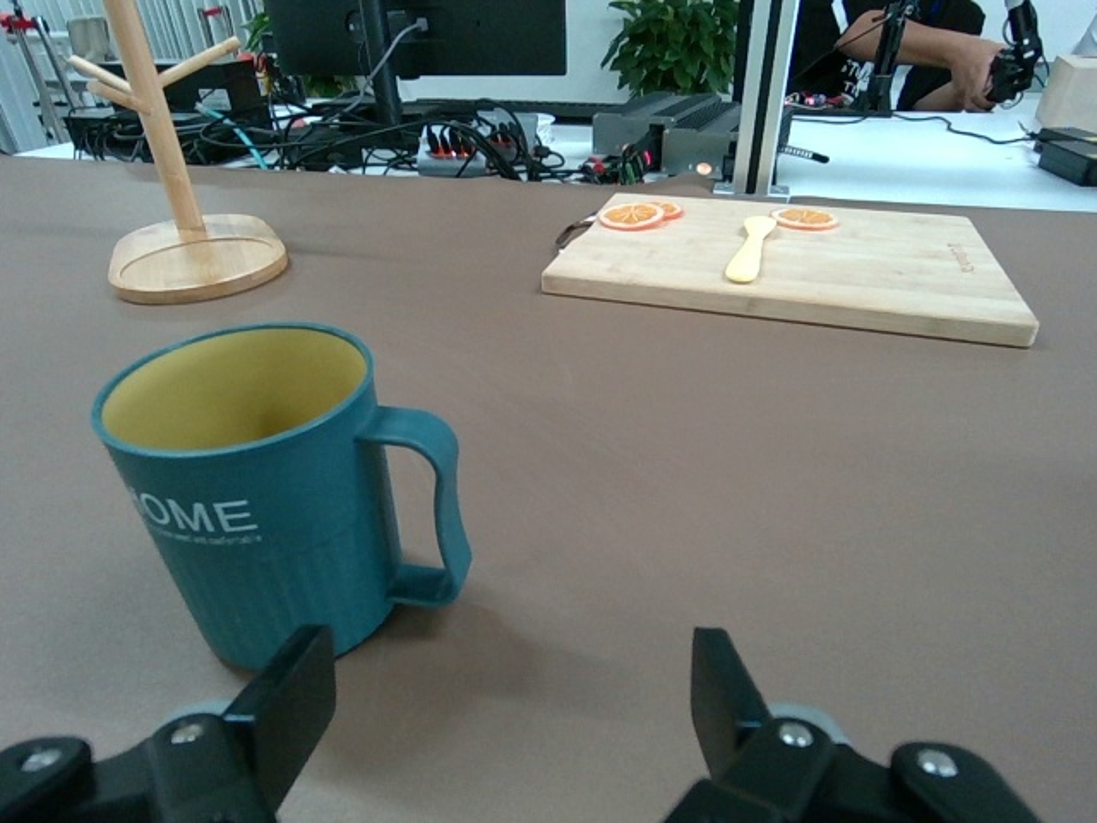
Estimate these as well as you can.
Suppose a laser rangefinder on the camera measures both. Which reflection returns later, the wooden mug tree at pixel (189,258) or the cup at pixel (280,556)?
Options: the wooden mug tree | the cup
the wooden mug tree
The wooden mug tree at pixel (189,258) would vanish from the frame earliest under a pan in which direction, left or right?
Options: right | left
right
